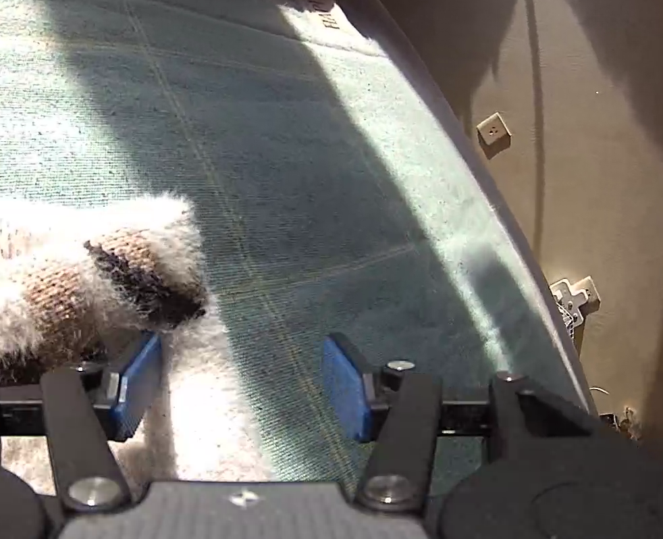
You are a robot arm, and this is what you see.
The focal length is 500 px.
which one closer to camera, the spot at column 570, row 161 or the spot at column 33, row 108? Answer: the spot at column 33, row 108
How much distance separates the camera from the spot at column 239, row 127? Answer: 0.275 m
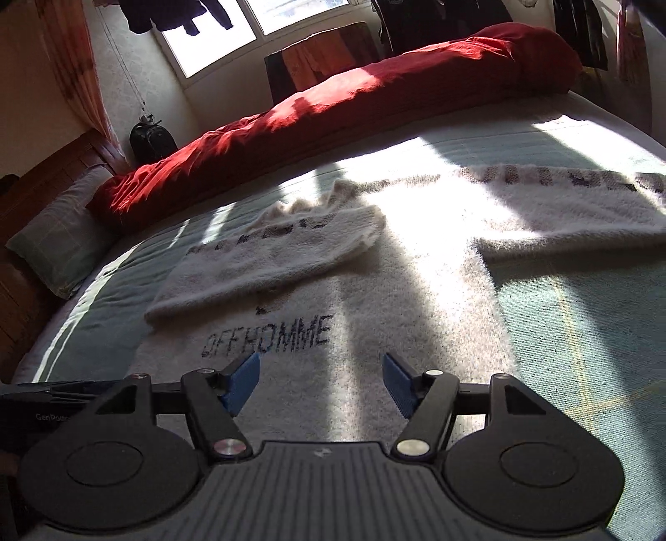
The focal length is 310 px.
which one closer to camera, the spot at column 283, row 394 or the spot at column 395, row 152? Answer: the spot at column 283, row 394
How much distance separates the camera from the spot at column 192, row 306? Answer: 0.382 m
